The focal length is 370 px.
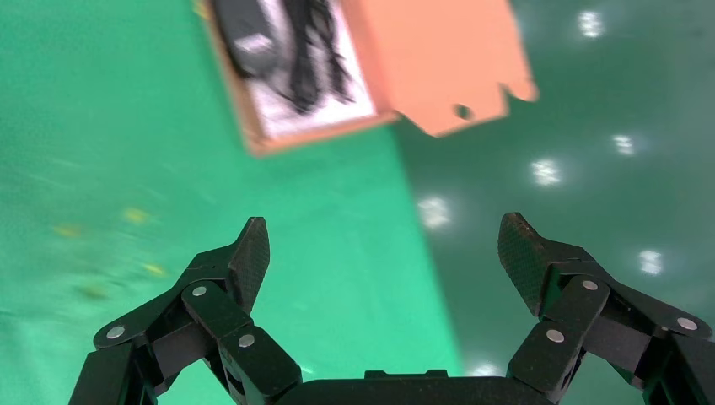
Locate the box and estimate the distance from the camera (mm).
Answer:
[245,111], 418 mm

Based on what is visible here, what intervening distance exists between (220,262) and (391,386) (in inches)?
2.73

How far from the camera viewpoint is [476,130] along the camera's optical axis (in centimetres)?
56.0

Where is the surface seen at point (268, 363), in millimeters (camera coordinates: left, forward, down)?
(19, 76, 33)

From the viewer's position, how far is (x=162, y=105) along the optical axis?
0.388 meters

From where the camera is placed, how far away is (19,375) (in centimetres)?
31.1

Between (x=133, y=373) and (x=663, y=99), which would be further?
(x=663, y=99)

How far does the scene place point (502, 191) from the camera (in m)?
0.572

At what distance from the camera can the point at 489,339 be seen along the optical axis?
53.6cm

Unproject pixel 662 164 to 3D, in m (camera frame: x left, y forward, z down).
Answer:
(-0.550, 0.662, -0.077)

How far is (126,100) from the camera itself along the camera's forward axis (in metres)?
0.374

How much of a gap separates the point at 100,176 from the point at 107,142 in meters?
0.036

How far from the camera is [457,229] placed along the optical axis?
0.535 meters

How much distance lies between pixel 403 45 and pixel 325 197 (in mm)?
216

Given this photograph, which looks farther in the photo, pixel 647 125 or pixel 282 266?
pixel 647 125

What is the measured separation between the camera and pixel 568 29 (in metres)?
0.606

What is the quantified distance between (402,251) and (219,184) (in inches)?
9.59

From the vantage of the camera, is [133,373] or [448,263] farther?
[448,263]
